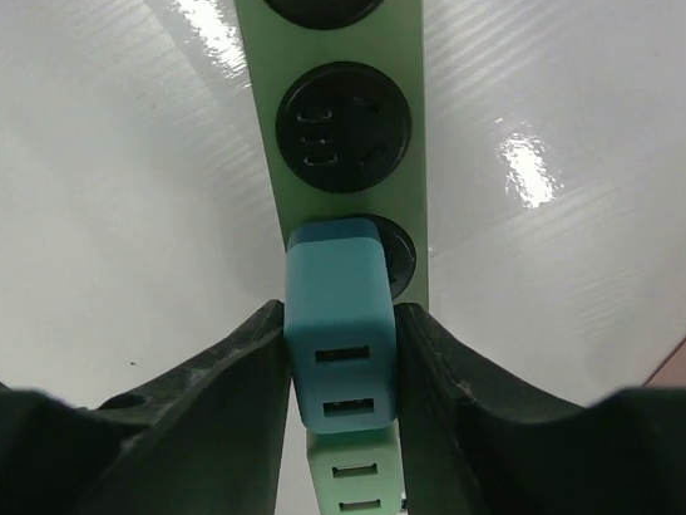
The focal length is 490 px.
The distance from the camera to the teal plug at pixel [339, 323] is 117 mm.
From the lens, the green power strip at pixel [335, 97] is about 127 mm away.
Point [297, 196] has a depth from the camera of 146 mm.
